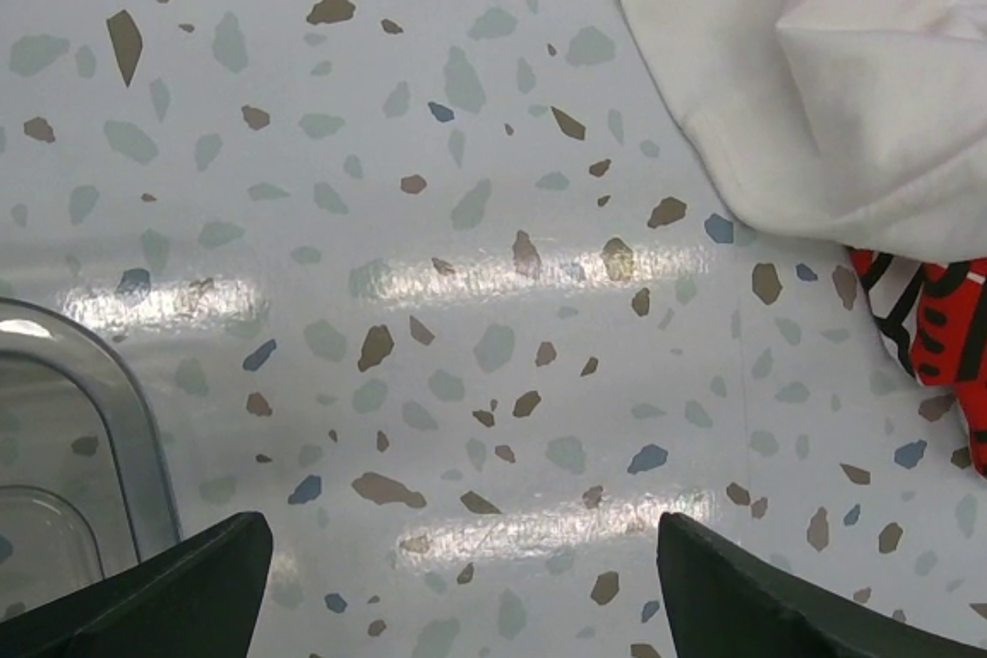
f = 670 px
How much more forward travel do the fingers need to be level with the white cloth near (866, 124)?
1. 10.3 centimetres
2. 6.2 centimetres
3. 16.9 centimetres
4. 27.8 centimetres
3

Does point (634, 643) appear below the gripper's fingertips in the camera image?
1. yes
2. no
1

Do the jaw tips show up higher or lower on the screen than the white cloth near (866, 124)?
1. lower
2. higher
1

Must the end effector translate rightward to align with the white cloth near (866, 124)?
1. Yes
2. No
1

